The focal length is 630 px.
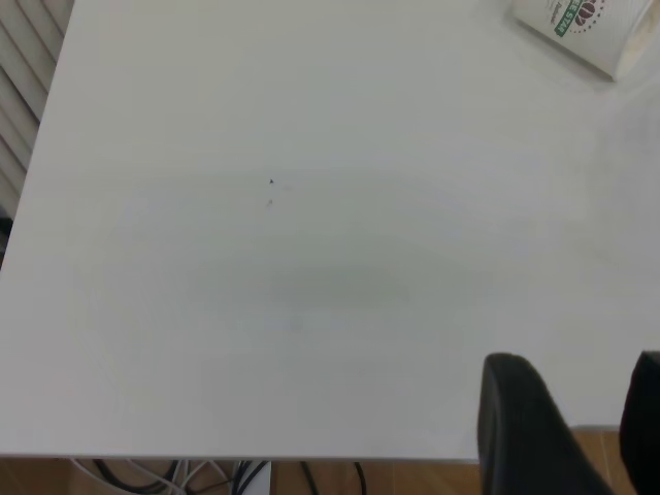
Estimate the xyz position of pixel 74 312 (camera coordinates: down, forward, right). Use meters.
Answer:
(0.048, 0.522, -0.215)

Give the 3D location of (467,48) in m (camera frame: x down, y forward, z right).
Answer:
(-0.205, 0.632, 0.130)

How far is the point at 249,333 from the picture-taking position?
50.9 cm

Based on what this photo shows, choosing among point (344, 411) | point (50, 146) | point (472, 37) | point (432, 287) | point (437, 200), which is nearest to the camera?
point (344, 411)

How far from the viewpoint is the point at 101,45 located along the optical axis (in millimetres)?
649

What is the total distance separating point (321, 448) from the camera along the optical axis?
47.0 centimetres

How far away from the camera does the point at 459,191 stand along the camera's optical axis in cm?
56.1

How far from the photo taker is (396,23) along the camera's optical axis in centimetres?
65.0

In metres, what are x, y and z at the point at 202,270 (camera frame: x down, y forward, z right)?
(0.013, 0.535, -0.114)

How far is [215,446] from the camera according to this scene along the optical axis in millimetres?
473

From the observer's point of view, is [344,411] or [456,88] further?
[456,88]

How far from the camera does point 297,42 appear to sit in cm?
64.2

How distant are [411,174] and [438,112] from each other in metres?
0.074

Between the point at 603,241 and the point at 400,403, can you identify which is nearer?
the point at 400,403

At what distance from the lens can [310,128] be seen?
1.955ft

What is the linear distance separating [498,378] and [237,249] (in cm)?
44.6

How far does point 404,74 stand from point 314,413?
1.111ft

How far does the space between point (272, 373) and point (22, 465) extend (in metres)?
1.050

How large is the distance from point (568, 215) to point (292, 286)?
24.5 centimetres

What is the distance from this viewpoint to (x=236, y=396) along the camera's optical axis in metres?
0.488

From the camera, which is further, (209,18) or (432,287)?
(209,18)

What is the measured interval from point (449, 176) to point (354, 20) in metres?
0.209

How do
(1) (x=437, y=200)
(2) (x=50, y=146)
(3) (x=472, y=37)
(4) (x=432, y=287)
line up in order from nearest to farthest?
(4) (x=432, y=287) < (1) (x=437, y=200) < (2) (x=50, y=146) < (3) (x=472, y=37)
